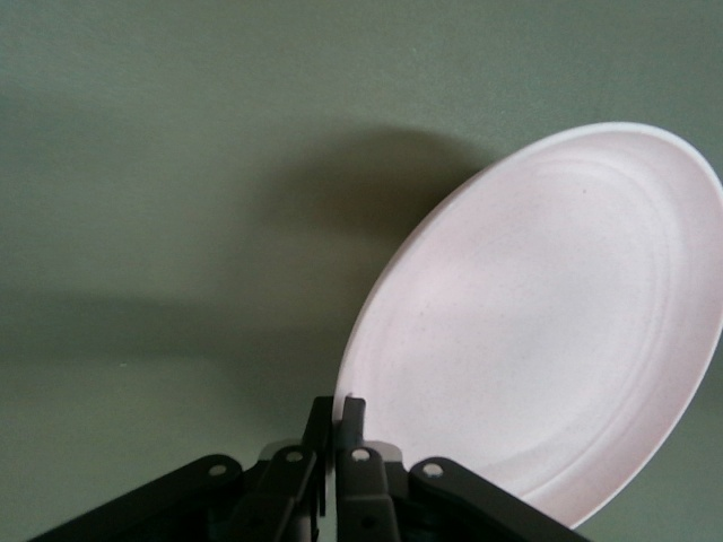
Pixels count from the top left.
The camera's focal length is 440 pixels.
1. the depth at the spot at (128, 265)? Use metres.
Close to 0.203 metres.
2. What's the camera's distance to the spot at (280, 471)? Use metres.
Approximately 0.111 metres.
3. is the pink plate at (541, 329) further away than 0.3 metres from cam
nope
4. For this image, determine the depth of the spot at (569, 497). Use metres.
0.221 metres or so.
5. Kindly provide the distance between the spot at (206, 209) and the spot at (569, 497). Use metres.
0.230 metres or so.
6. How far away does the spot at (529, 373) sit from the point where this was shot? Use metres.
I'd say 0.206 metres.
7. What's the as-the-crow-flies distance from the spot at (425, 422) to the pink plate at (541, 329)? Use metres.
Close to 0.068 metres.
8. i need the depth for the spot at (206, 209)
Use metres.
0.204 metres.
